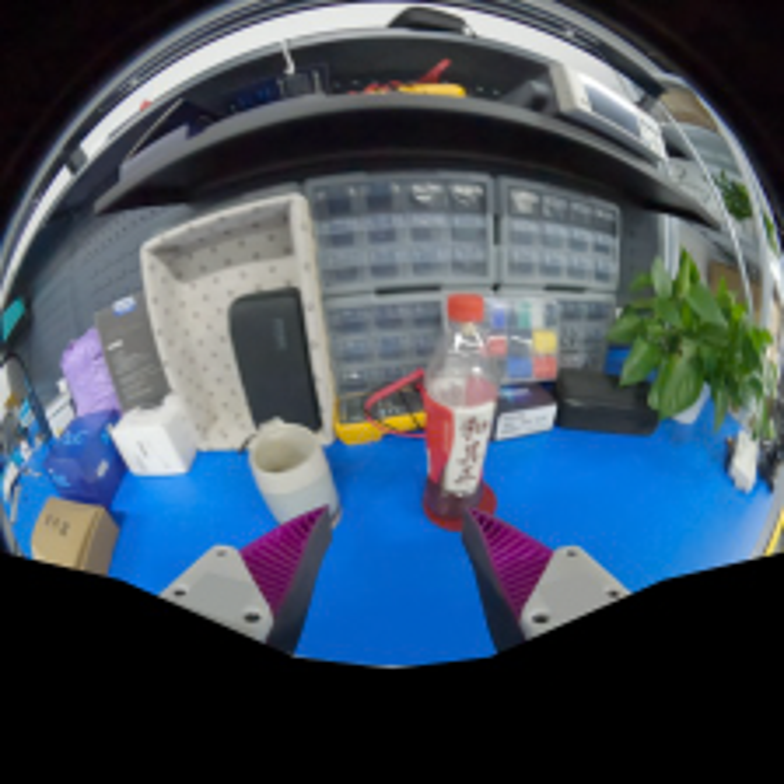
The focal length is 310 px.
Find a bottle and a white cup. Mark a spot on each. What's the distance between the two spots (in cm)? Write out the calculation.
Bottle: pixel (460, 379), depth ≈ 22.2 cm
White cup: pixel (285, 446), depth ≈ 31.6 cm
Gap in the image plane ≈ 18.1 cm
Depth gap = 31.6 − 22.2 = 9.4 cm
Distance = √(gap in the image plane² + depth gap²) = √(18.1² + 9.4²) = 20.4 cm
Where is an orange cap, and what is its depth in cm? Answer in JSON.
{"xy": [460, 306], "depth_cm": 21.4}
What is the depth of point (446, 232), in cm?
40.3
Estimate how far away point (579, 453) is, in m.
0.383
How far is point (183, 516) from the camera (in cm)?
31.4
